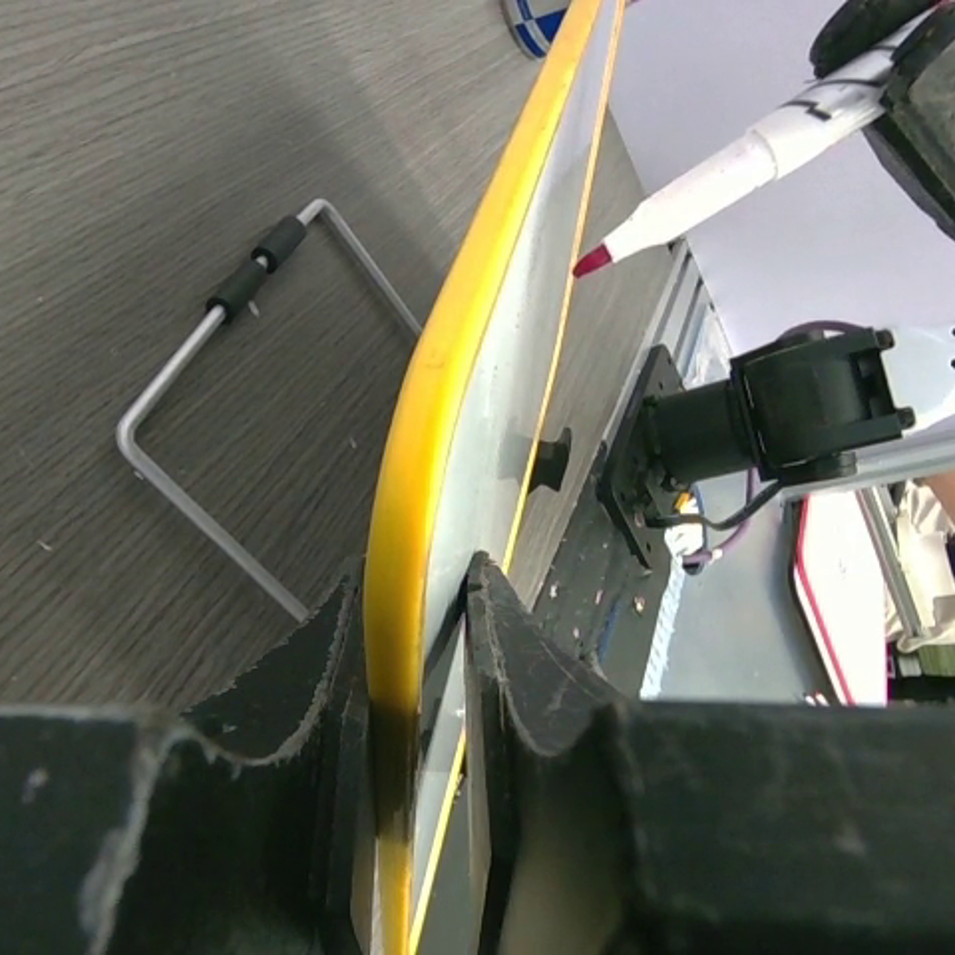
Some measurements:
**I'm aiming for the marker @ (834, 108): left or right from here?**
Right

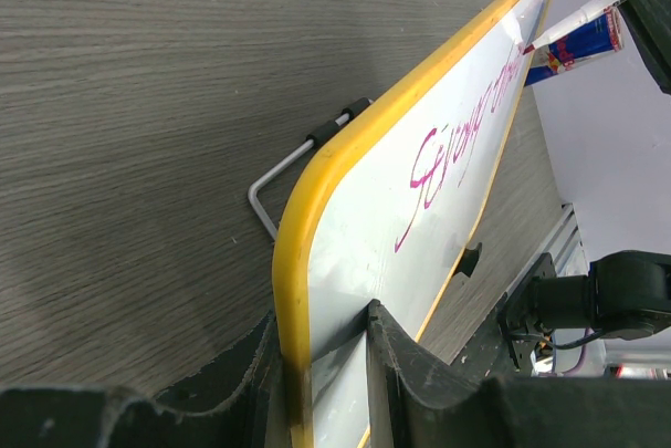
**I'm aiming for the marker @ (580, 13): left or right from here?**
Right

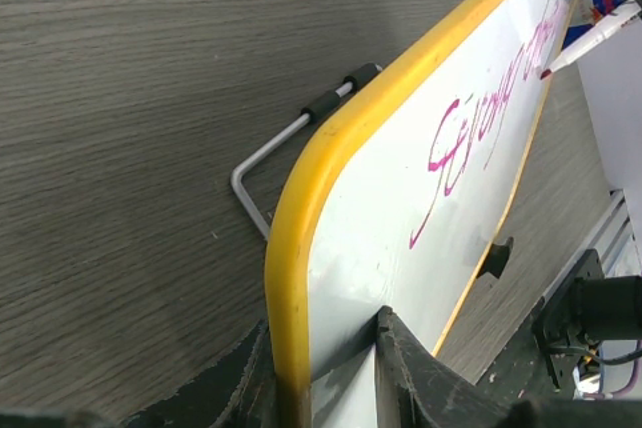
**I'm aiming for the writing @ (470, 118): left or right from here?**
Right

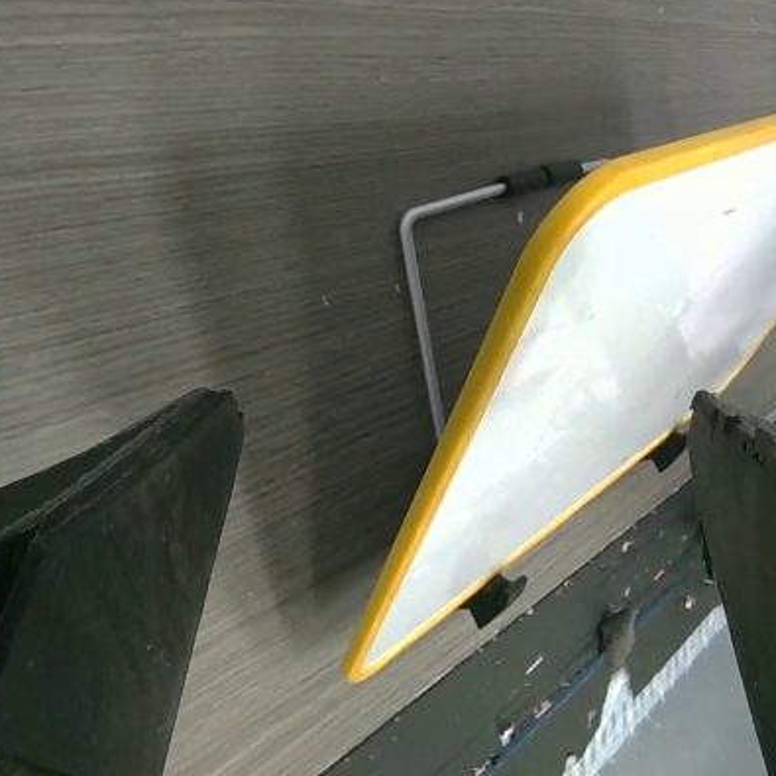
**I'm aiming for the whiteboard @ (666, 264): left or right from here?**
Right

